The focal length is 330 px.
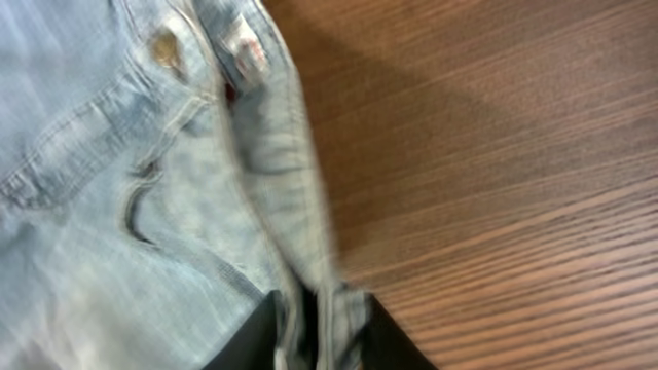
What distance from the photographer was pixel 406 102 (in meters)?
0.188

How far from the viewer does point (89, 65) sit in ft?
0.696

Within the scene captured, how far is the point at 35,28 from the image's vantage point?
215 millimetres

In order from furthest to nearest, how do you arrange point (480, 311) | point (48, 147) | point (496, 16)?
point (48, 147) → point (480, 311) → point (496, 16)

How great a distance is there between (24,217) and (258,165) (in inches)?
7.35

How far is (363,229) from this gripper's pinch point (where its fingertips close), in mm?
111

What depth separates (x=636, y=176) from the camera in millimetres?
174

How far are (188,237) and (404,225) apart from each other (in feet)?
0.452

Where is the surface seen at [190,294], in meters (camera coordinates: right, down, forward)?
(-0.092, 0.075, 0.225)

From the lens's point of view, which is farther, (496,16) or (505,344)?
(505,344)

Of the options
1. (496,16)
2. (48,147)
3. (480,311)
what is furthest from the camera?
(48,147)

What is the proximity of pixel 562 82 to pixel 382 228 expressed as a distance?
0.406ft

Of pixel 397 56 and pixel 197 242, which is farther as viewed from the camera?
pixel 197 242

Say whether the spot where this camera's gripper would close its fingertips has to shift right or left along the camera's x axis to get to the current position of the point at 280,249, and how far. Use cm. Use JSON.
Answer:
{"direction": "left", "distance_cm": 2.8}

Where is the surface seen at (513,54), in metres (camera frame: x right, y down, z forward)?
(0.100, -0.068, 0.175)

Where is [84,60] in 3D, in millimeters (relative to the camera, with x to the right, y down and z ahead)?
(-155, -80, 212)

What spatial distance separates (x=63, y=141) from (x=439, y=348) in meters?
0.282

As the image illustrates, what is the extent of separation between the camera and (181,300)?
0.747ft

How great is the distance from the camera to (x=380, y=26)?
0.605 ft

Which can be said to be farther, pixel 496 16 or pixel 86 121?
pixel 86 121

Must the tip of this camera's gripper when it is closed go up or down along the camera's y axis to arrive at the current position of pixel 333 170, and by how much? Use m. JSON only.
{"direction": "up", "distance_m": 0.043}

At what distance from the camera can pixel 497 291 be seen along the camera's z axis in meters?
0.196

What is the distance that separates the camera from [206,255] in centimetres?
21.6

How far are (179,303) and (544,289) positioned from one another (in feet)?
0.758

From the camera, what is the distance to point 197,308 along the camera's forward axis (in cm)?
22.6

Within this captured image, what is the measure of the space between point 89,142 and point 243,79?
4.58 inches

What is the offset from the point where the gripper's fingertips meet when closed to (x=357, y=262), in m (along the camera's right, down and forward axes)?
(0.020, 0.014, 0.112)
